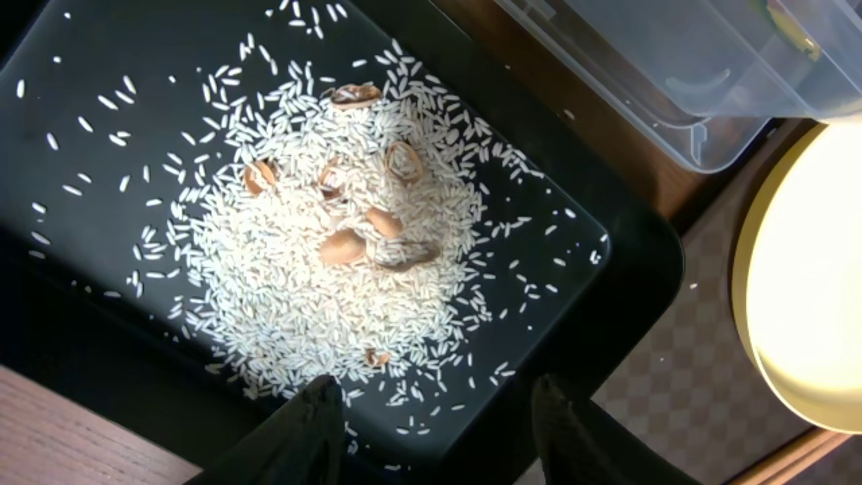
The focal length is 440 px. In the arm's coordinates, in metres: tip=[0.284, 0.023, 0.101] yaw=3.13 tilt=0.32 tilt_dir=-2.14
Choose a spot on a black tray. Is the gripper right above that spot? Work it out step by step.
Black tray: pixel (88, 345)
Spot straight below the gripper: (393, 276)
Offset right in the picture ~ -0.121 m
Offset up in the picture ~ -0.021 m
Picture right, in the arm's axes = (cos(yaw), sin(yaw)) = (cos(3.13), sin(3.13)) = (-1.000, 0.012)
Picture up, in the arm's axes = (-sin(yaw), cos(yaw)) = (-0.012, -1.000)
Move = offset right * picture right + offset up * picture up = -0.121 * (-1.000, 0.012) + (-0.021) * (-0.012, -1.000) = (0.121, 0.020) m
New position = tip + move = (0.284, 0.023) + (0.121, 0.020) = (0.405, 0.043) m
Length of the move = sqrt(0.121**2 + 0.020**2) = 0.123 m
Lined up (within 0.02 m)? 0.123 >= 0.02, so no
